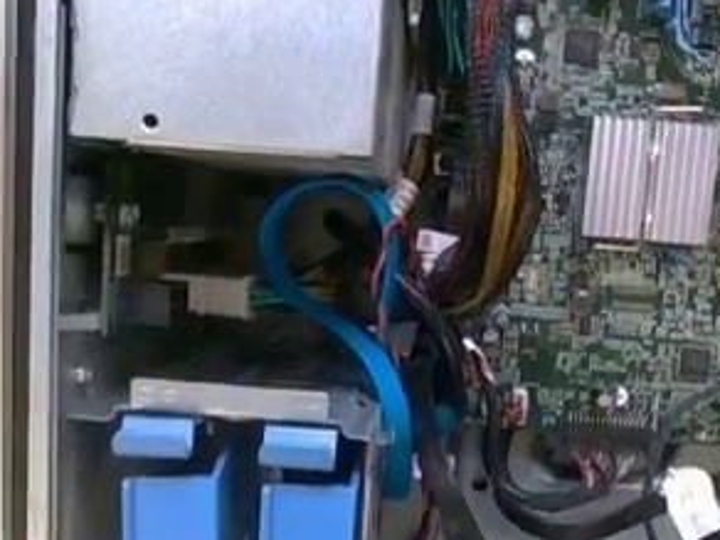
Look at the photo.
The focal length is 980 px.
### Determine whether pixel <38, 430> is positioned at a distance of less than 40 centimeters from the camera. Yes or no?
Yes

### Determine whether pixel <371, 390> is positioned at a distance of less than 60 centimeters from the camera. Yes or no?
Yes

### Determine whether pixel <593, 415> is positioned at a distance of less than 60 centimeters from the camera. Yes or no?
Yes

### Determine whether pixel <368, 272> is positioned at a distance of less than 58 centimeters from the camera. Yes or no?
Yes

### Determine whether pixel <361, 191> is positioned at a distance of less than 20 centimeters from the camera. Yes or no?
No

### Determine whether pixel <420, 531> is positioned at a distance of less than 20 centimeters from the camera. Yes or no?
No

